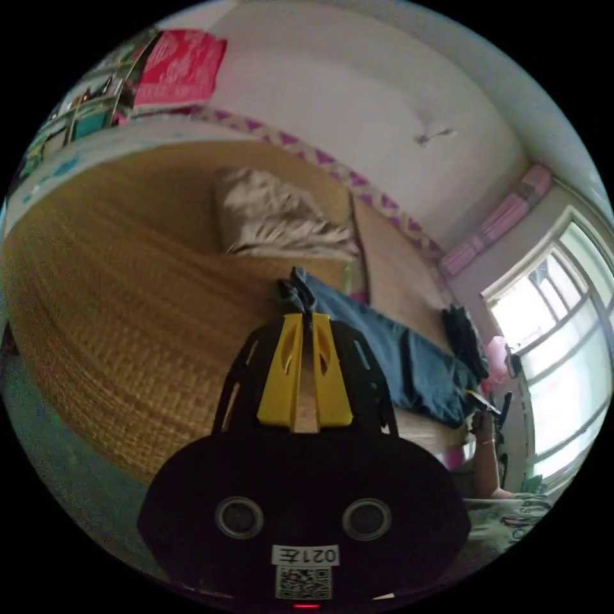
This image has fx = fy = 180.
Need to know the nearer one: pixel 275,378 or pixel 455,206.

pixel 275,378

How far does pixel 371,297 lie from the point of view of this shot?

20.3 inches

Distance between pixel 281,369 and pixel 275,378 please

0.2 inches

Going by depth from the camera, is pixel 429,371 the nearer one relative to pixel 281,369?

nope

